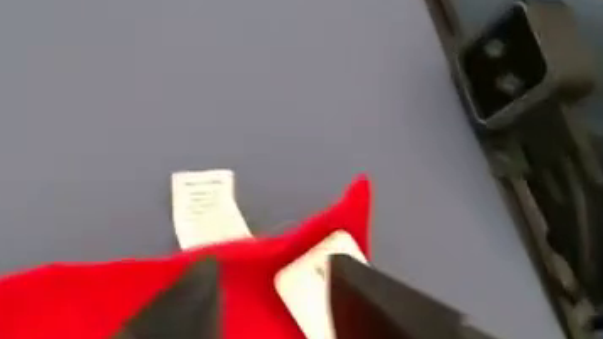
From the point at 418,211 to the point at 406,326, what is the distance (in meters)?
0.192

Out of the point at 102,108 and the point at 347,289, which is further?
the point at 102,108

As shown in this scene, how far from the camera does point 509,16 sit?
0.261m

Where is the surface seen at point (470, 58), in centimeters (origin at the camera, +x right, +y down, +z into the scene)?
(7.9, -5.3, 27.9)

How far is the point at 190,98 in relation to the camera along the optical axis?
24.3 centimetres

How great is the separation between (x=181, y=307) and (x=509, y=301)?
21.6 centimetres

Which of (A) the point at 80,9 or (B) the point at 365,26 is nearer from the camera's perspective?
(A) the point at 80,9

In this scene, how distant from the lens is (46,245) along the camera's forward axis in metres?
0.189

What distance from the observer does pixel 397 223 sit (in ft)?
0.839

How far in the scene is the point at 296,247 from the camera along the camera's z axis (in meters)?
0.219

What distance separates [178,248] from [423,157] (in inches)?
5.26

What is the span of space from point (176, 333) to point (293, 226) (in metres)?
0.165

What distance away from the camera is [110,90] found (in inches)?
9.02

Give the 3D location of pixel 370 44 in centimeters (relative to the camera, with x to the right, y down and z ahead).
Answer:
(3.5, -6.6, 30.3)

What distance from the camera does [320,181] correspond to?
25.0cm

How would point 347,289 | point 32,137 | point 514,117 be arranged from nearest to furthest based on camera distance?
1. point 347,289
2. point 32,137
3. point 514,117

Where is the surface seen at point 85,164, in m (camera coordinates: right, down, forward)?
(-0.087, -0.002, 0.209)

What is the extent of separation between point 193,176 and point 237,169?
0.067ft

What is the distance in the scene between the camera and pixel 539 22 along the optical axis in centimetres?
25.5

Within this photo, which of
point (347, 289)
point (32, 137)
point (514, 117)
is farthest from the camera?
point (514, 117)

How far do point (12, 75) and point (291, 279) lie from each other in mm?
142

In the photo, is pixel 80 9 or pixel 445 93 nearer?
pixel 80 9

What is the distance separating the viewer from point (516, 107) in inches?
10.20
